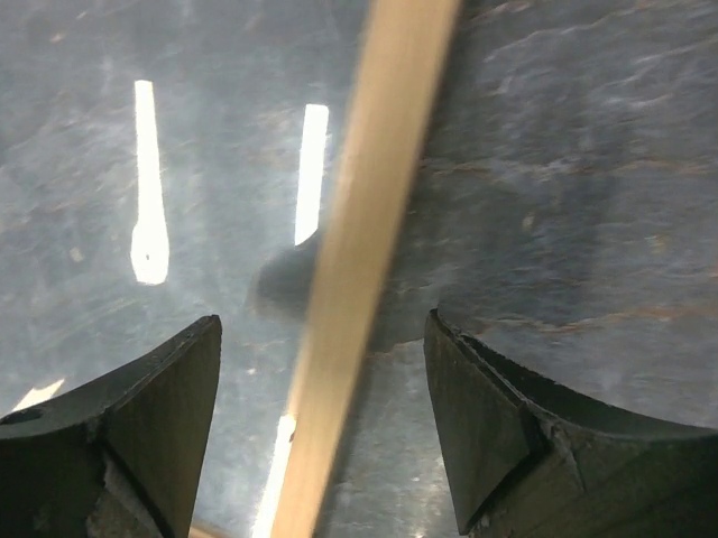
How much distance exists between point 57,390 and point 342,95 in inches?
6.84

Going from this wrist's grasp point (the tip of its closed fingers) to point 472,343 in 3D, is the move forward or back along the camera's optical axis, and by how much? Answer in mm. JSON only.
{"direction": "back", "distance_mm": 31}

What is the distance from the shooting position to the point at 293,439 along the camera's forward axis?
18.1cm

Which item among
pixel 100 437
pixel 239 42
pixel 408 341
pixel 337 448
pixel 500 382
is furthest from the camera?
pixel 337 448

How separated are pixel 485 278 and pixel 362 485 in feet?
0.307

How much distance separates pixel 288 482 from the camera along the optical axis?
0.619 feet

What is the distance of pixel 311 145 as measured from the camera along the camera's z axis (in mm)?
143

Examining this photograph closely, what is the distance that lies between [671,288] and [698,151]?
36 millimetres

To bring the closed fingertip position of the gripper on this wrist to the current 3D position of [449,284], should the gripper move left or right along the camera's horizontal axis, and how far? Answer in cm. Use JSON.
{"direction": "right", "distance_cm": 3.9}

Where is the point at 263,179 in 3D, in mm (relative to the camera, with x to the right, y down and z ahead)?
(-30, -28, 150)

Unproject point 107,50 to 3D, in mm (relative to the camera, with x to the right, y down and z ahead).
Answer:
(-79, -68, 146)

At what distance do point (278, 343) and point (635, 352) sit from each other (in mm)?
110

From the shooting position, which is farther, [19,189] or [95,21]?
[19,189]

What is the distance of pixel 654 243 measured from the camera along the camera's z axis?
5.25 inches

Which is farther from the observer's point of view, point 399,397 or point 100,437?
point 399,397

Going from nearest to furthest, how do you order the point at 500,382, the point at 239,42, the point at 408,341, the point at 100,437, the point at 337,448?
1. the point at 100,437
2. the point at 500,382
3. the point at 239,42
4. the point at 408,341
5. the point at 337,448

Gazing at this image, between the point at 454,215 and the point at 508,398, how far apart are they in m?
0.068

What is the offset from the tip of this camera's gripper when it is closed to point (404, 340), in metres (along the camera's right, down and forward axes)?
(0.026, 0.006, 0.009)

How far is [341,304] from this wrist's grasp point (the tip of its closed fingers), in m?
0.012

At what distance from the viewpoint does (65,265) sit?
177 mm

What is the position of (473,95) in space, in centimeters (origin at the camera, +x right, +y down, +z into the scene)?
(3.0, -4.6, 13.0)

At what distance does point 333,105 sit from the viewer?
0.138 meters

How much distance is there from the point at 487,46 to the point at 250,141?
0.071 meters

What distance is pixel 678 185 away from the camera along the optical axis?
128 millimetres

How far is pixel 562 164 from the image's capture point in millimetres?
132

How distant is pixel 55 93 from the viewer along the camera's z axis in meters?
0.155

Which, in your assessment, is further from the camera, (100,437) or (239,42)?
(239,42)
